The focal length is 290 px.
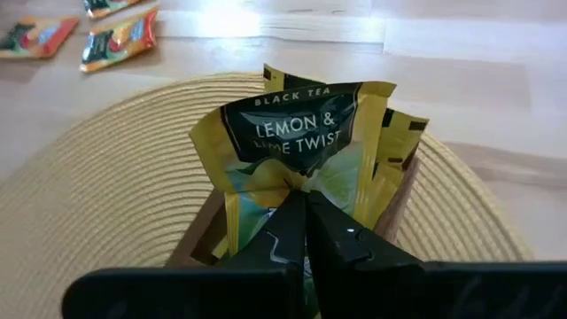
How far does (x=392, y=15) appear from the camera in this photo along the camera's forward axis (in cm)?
25.1

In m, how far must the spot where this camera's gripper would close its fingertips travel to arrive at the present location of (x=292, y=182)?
0.012

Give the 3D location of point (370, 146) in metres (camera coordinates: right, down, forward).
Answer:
(0.033, -0.004, 0.110)

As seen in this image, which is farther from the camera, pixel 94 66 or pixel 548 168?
pixel 94 66

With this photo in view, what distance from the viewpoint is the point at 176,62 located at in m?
0.258

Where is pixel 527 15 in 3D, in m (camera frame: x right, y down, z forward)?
(0.197, -0.115, 0.231)

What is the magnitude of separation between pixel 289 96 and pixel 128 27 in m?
0.263

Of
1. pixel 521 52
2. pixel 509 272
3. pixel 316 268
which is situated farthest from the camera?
pixel 521 52

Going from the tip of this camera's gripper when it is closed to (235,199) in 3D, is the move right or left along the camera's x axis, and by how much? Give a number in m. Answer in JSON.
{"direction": "left", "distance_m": 0.029}

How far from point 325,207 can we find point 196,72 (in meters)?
0.203

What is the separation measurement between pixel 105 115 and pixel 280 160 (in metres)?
0.202

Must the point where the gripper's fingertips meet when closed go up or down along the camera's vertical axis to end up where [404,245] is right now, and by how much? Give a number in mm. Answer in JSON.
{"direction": "down", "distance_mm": 30}

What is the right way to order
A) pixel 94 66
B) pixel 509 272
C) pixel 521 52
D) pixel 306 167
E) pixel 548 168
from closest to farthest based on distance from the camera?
pixel 509 272, pixel 306 167, pixel 548 168, pixel 521 52, pixel 94 66

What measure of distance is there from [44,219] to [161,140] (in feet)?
0.311

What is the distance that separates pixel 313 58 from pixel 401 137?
145 millimetres

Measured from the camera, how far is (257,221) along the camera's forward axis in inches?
4.30

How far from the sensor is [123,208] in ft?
0.646

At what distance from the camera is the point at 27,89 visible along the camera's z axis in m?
0.268

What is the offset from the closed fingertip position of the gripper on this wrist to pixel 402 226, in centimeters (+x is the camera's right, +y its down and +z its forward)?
(5.9, 2.1, 5.7)

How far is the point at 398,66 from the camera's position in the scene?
0.224 metres

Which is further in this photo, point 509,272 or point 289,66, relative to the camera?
point 289,66

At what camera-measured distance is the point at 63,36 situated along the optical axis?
295mm

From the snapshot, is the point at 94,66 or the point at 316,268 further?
the point at 94,66

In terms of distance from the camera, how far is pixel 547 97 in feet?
0.639

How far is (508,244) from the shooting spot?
155mm

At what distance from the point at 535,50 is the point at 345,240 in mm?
249

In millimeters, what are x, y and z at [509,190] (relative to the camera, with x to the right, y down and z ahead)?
(134, 19, 168)
